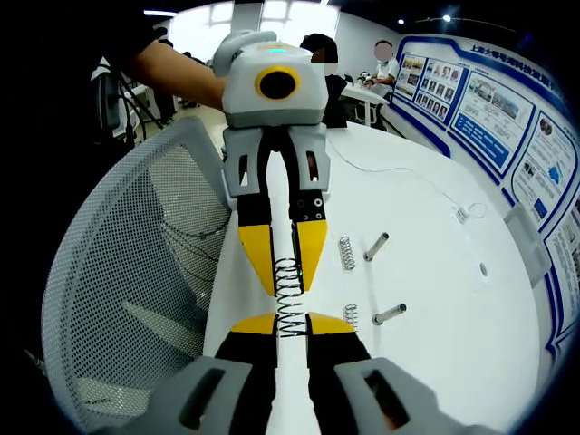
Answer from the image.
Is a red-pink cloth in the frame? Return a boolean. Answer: False
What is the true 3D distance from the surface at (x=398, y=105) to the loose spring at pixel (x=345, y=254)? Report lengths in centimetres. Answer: 443.9 centimeters.
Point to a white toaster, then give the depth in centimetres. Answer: Not in frame.
